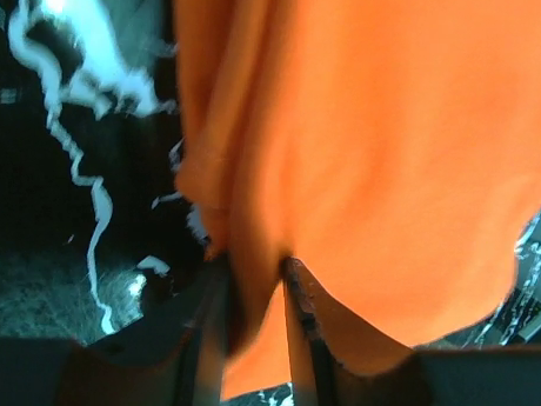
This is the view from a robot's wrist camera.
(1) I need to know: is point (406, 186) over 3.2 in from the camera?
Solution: yes
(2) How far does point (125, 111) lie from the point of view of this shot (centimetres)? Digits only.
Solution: 10.7
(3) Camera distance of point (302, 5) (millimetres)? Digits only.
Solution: 99
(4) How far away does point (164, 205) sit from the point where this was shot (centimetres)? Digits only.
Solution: 12.7
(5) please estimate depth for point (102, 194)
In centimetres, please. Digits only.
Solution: 11.4
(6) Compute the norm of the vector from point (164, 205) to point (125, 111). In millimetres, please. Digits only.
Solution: 30
